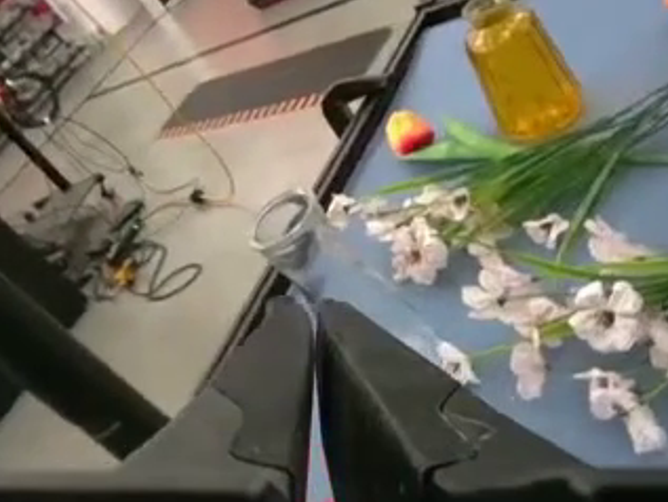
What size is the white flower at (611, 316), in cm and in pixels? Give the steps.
Real size: about 3.4 cm
Endpoints: (570, 316), (643, 316)
Size in pixels = 643 - 570 = 73 px
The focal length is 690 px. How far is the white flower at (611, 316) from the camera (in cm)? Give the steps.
Depth = focal length * real size / size in pixels = 690 * 3.4 / 73 = 32.1 cm
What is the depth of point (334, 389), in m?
0.087
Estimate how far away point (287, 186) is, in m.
2.561
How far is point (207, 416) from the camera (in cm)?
6.8
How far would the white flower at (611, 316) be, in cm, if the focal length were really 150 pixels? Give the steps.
Depth = focal length * real size / size in pixels = 150 * 3.4 / 73 = 7.0 cm
